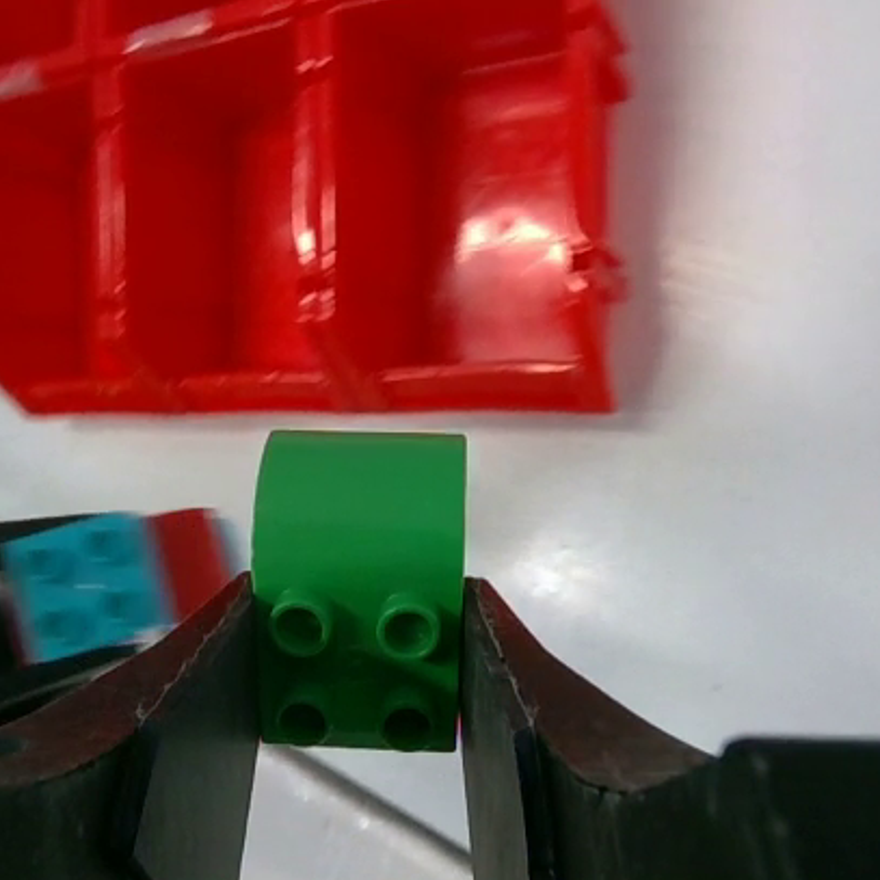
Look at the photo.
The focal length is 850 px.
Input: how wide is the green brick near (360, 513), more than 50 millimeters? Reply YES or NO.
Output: NO.
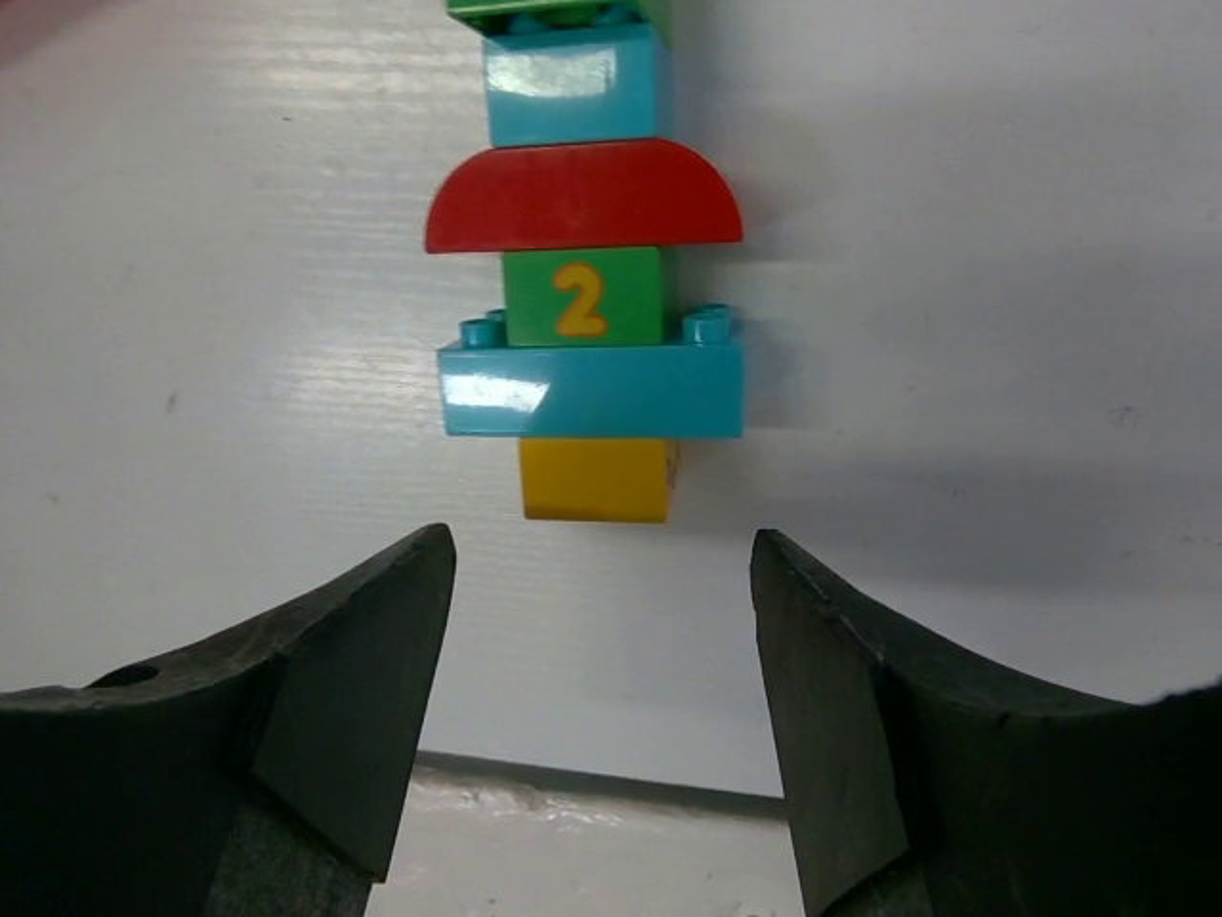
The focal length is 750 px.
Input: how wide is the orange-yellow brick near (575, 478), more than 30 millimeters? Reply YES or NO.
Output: NO.
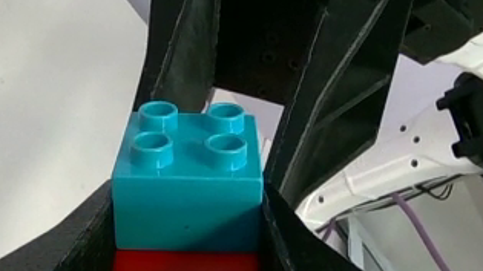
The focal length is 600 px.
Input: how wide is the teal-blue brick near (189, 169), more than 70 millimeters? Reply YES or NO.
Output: NO.
